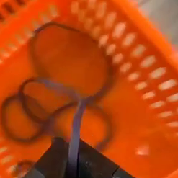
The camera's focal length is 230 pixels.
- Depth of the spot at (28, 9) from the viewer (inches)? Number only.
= 5.4
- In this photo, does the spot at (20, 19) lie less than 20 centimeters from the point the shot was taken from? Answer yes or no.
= yes
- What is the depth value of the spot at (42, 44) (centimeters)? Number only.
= 15.9
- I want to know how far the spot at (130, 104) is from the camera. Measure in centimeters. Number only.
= 15.3
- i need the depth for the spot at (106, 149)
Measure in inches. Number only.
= 5.9
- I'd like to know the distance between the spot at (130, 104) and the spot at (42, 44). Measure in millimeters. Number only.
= 70
